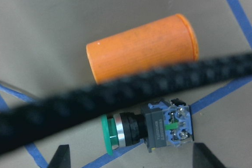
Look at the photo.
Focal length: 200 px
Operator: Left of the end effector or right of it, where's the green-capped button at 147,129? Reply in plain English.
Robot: In this image, the green-capped button at 147,129 sits on the gripper's right.
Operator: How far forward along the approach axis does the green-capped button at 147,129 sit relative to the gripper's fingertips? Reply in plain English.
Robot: Counting only the direction the gripper points, the green-capped button at 147,129 is ahead of the jaw tips by 1.2 centimeters.
